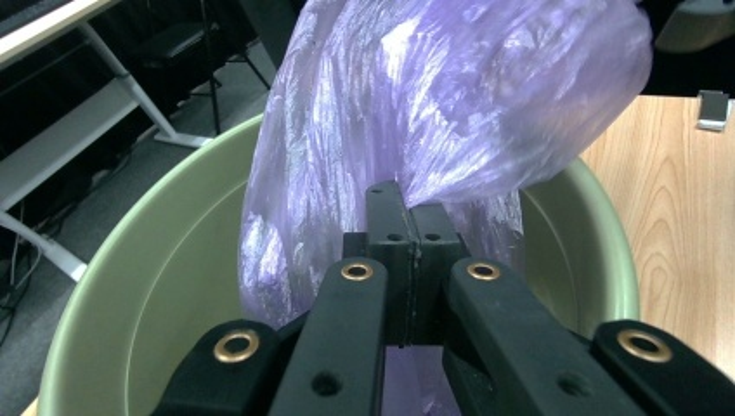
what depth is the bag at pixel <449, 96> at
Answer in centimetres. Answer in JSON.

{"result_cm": 12.6}

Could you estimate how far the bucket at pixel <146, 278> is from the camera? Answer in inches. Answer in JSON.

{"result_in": 7.5}

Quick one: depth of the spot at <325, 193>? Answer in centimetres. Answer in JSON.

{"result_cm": 12.2}

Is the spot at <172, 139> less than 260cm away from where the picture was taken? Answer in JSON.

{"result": true}

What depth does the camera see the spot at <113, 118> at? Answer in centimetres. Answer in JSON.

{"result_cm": 173.2}

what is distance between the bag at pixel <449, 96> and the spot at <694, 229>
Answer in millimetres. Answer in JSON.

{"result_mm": 309}

